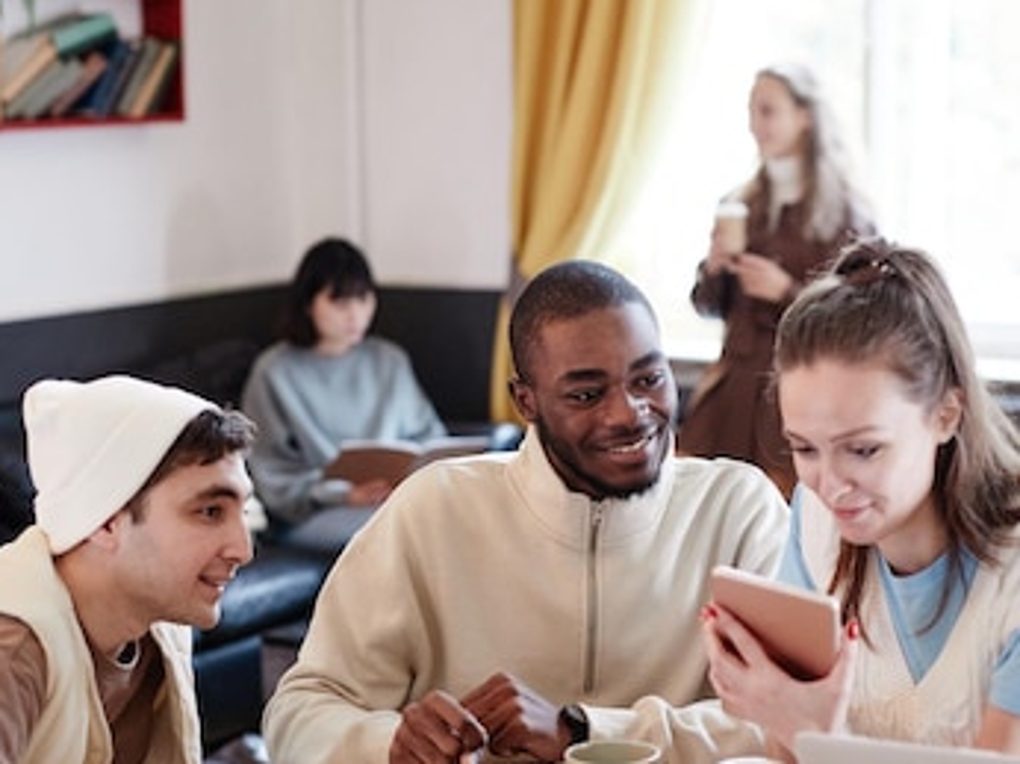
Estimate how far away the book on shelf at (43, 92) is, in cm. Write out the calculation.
Opposite edges: (8, 119), (79, 59)
Actual span ≈ 21.2 cm
Span in pixels = √((79 - 8)² + (119 - 59)²) = 93 px
Focal length ≈ 2280 px
Distance = focal length · actual span / span in pixels = 2280 · 21.2 / 93 = 519.7 cm
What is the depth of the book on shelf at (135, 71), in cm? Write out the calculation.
Opposite edges: (152, 38), (118, 115)
Actual span ≈ 20.5 cm
Span in pixels = √((152 - 118)² + (115 - 38)²) = 84 px
Distance = focal length · actual span / span in pixels = 2280 · 20.5 / 84 = 556.4 cm
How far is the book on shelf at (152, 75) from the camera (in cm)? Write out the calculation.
Opposite edges: (168, 42), (131, 118)
Actual span ≈ 20.9 cm
Span in pixels = √((168 - 131)² + (118 - 42)²) = 85 px
Distance = focal length · actual span / span in pixels = 2280 · 20.9 / 85 = 560.6 cm
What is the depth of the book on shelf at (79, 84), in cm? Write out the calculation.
Opposite edges: (103, 55), (54, 119)
Actual span ≈ 19.0 cm
Span in pixels = √((103 - 54)² + (119 - 55)²) = 81 px
Distance = focal length · actual span / span in pixels = 2280 · 19.0 / 81 = 534.8 cm
